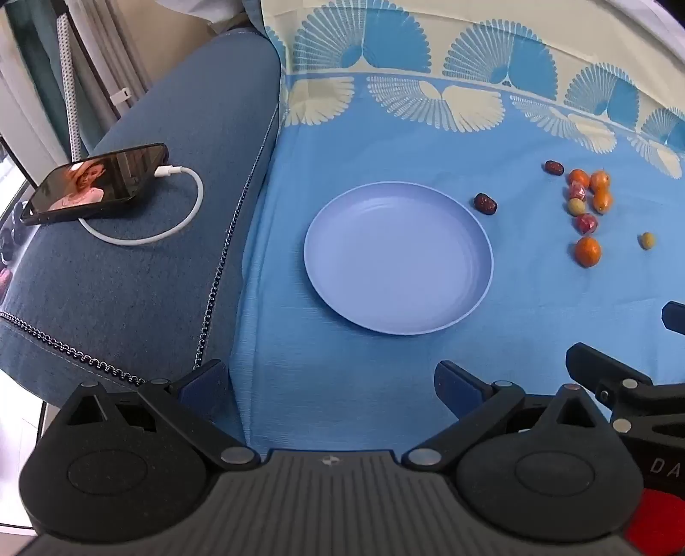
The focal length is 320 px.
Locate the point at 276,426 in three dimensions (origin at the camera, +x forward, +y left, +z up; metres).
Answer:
(0.257, 0.050, -0.124)

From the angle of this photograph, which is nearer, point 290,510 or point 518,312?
point 290,510

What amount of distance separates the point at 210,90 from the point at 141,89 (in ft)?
2.076

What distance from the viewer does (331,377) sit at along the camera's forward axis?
28.0 centimetres

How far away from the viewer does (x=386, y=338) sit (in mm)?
294

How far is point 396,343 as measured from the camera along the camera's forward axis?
291mm

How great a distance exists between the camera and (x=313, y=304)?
1.037ft

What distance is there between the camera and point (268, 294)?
1.058ft

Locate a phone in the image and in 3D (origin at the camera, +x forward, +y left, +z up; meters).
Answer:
(96, 183), at (0.203, 0.198, 0.085)

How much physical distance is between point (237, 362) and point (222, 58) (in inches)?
18.06

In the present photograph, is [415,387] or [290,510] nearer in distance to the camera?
[290,510]

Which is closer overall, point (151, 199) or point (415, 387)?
point (151, 199)

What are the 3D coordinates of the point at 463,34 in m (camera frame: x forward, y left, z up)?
(0.435, -0.253, 0.487)

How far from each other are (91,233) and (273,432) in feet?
0.738

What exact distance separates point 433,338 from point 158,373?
0.789 ft

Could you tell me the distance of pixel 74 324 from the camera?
161 mm

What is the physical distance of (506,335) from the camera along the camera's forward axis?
0.285 metres

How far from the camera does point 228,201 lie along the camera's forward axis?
0.325 metres
